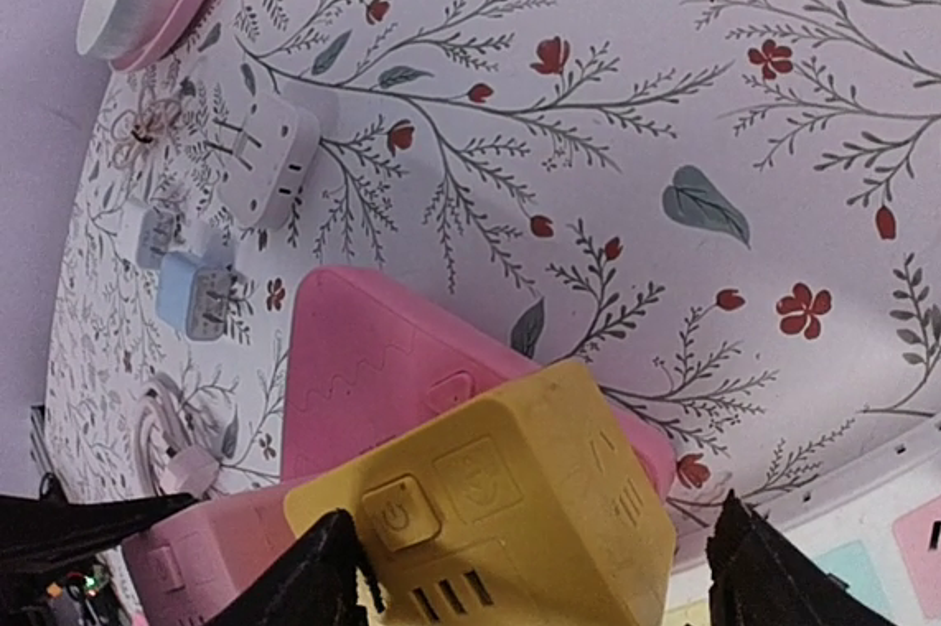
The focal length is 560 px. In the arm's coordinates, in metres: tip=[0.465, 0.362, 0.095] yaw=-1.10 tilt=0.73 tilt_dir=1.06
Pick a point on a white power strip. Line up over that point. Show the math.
White power strip: pixel (935, 527)
Spot straight below the gripper: (537, 541)
Offset right in the picture ≈ 0.084 m
Offset up in the picture ≈ -0.017 m, ignoring height (the point only appears above the landing spot because of the viewpoint)
Picture right, in the arm's axes = (cos(yaw), sin(yaw)) = (cos(-1.10), sin(-1.10)) = (0.454, -0.891)
Picture up, in the arm's axes = (-sin(yaw), cos(yaw)) = (0.891, 0.454)
Move = offset right * picture right + offset up * picture up = 0.084 * (0.454, -0.891) + (-0.017) * (0.891, 0.454) = (0.023, -0.083) m
Goal = tip + move = (0.465, 0.362) + (0.023, -0.083) = (0.488, 0.279) m
Distance to move = sqrt(0.023^2 + (-0.083)^2) = 0.086 m
Already lined up (within 0.02 m)? 0.086 >= 0.02, so no
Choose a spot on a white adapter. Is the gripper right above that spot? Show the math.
White adapter: pixel (276, 142)
Spot straight below the gripper: (537, 541)
Offset right in the picture ≈ -0.171 m
Offset up in the picture ≈ 0.131 m
Picture right, in the arm's axes = (cos(yaw), sin(yaw)) = (cos(-1.10), sin(-1.10)) = (0.454, -0.891)
Picture up, in the arm's axes = (-sin(yaw), cos(yaw)) = (0.891, 0.454)
Move = offset right * picture right + offset up * picture up = -0.171 * (0.454, -0.891) + 0.131 * (0.891, 0.454) = (0.039, 0.212) m
Goal = tip + move = (0.465, 0.362) + (0.039, 0.212) = (0.504, 0.574) m
Distance to move = sqrt(0.039^2 + 0.212^2) = 0.216 m
Lined up (within 0.02 m)? 0.216 >= 0.02, so no
